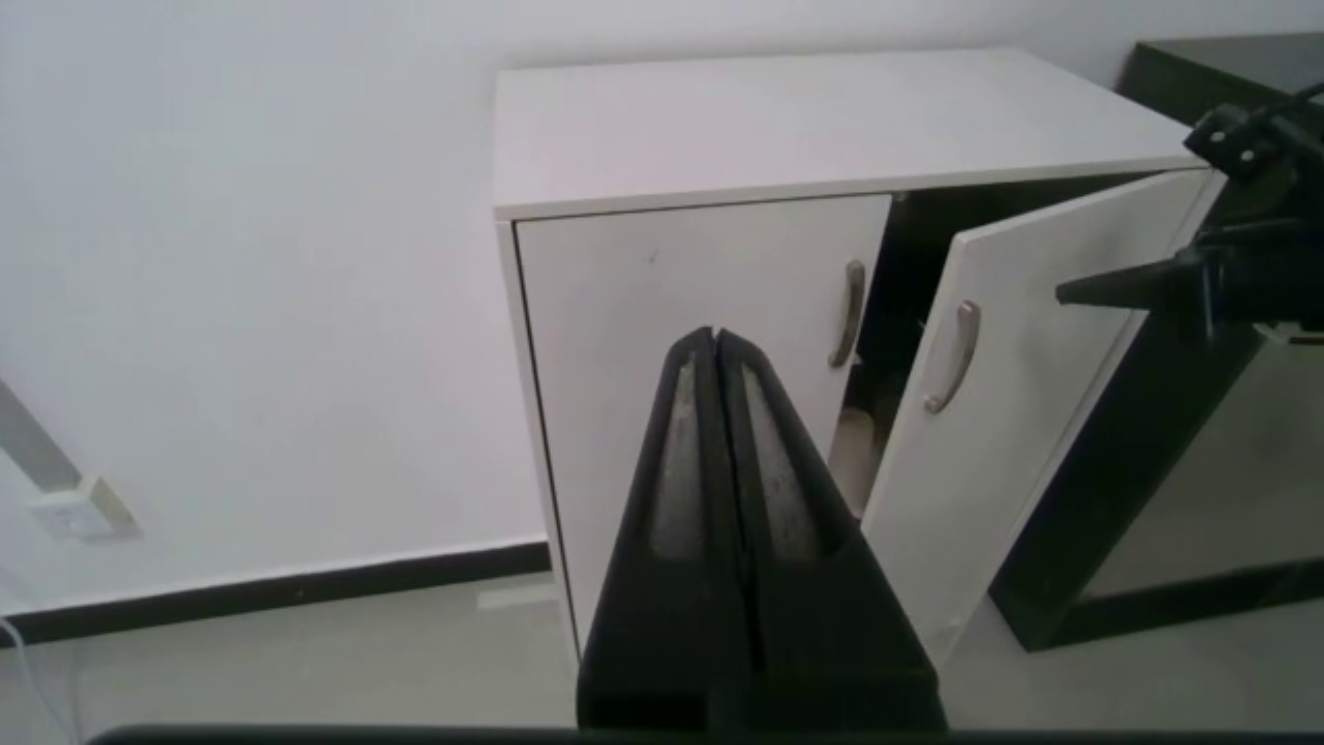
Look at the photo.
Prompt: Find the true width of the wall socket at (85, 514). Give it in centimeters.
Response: 9.8cm

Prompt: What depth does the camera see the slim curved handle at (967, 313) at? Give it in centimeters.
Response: 48.1cm

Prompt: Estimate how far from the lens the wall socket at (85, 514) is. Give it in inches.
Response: 35.3in

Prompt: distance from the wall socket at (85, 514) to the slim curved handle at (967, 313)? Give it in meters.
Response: 1.091m

